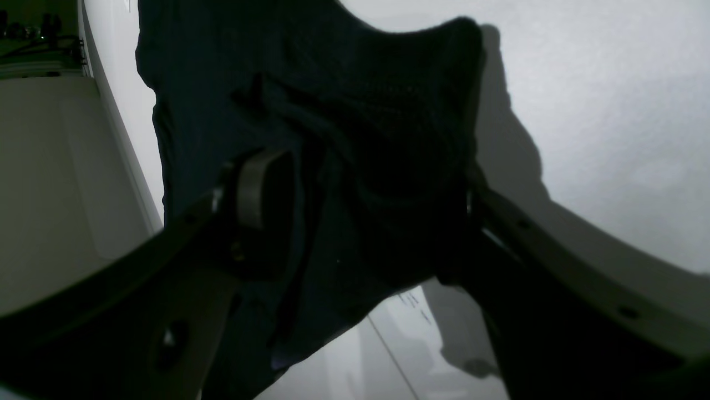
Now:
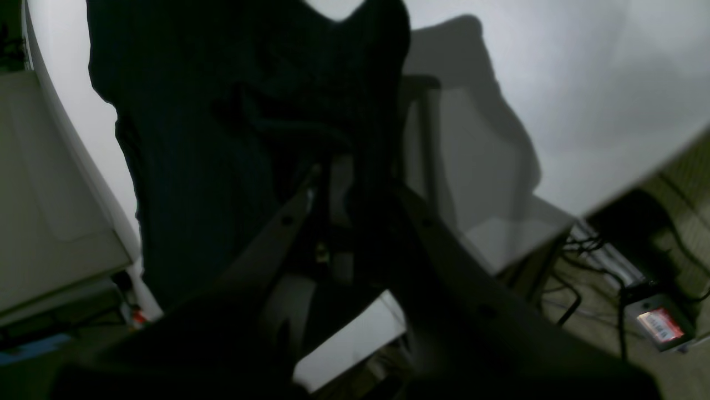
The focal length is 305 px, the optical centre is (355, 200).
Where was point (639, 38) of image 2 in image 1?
out of view
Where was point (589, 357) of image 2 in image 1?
on the gripper
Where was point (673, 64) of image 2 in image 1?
out of view
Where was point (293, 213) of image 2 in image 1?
on the gripper
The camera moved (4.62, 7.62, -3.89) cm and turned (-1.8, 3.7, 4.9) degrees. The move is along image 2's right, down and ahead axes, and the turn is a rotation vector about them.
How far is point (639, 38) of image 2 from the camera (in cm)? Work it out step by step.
Same point in image 1: out of view, so can't triangulate
Estimated depth ≈ 7.7 cm
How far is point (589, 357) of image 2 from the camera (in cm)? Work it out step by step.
Same point in image 1: it moves with the camera, so can't triangulate
Estimated depth ≈ 4.8 cm
